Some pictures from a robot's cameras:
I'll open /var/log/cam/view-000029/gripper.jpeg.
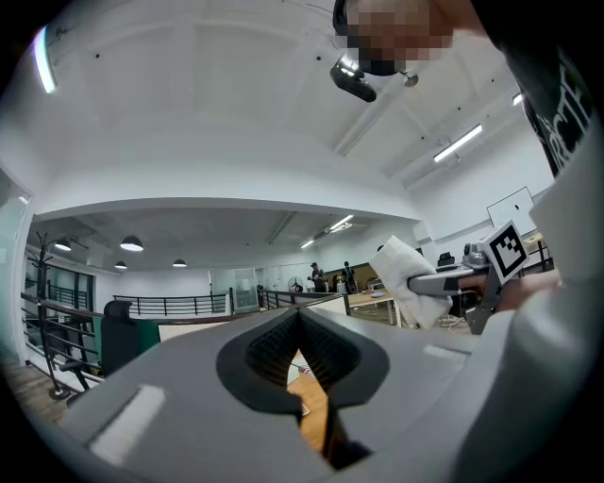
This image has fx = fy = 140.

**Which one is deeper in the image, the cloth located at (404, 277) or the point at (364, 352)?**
cloth located at (404, 277)

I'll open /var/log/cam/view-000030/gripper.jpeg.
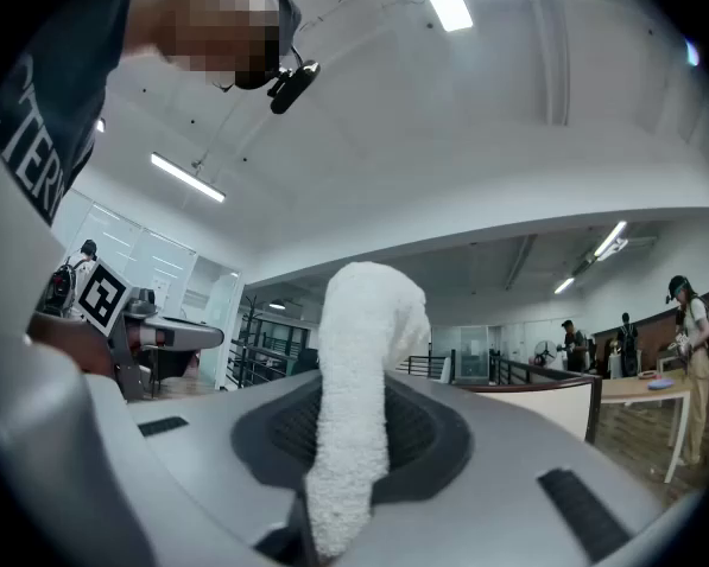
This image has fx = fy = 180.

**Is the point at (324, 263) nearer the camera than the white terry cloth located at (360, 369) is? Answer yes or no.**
No.

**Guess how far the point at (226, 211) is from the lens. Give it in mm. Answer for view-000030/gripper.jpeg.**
2873

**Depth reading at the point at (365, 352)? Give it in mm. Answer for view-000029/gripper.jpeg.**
50

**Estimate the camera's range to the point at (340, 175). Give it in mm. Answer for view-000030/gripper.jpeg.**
2394

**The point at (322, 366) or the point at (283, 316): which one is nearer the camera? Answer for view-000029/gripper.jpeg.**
point at (322, 366)

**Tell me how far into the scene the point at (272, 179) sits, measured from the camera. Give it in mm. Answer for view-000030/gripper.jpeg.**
2480

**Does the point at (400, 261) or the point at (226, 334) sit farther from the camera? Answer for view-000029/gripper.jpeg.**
point at (400, 261)

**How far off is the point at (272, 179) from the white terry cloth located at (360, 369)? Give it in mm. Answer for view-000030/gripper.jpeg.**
3220

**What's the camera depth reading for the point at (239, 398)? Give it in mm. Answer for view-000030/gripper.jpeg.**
57

